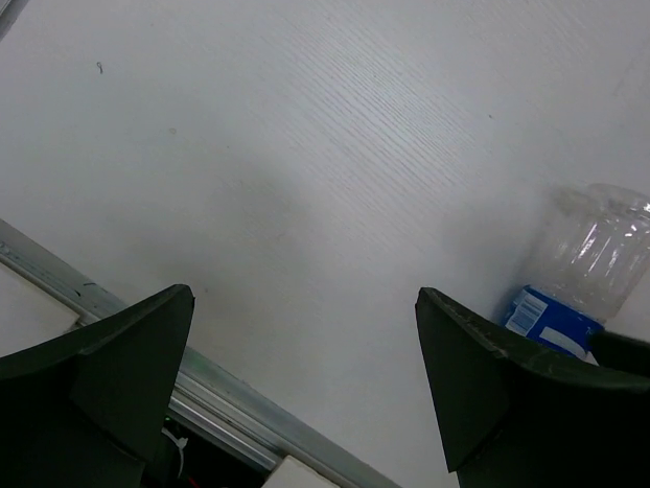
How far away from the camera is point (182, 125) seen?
0.30 metres

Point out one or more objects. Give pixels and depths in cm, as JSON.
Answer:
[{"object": "metal rail", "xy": [241, 402], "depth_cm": 34.1}]

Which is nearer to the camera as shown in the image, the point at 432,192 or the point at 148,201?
the point at 148,201

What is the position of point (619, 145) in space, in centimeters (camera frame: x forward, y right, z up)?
(34.2, 24.3, 8.1)

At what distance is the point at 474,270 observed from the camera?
1.130 feet

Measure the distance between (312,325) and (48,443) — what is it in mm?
267

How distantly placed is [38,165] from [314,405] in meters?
0.28

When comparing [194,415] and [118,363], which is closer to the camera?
[118,363]

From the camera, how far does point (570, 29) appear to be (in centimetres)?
32.0

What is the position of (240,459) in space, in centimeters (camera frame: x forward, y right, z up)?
(34.6, -7.2, -18.5)

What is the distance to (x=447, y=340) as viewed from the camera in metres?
0.11

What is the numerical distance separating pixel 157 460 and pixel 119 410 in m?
0.23

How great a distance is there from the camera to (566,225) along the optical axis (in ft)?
1.14

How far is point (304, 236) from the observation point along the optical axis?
321 mm

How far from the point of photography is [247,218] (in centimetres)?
31.3

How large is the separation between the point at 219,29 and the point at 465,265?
26.1 cm

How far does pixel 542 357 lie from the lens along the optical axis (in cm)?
8.2

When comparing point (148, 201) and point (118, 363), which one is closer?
point (118, 363)
